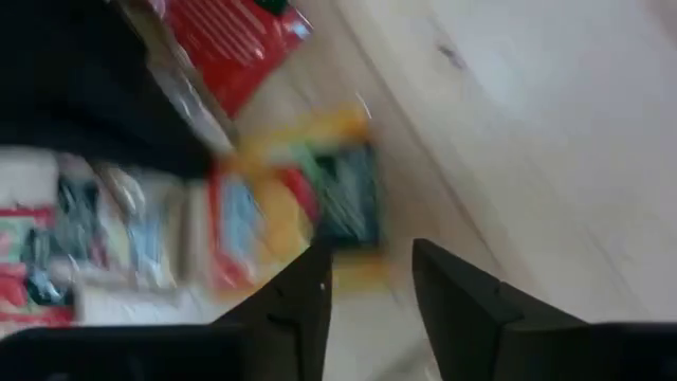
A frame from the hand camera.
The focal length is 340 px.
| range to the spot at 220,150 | 14.3 centimeters |
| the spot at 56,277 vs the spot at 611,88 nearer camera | the spot at 611,88 |
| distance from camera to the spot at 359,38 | 12.4 centimeters |
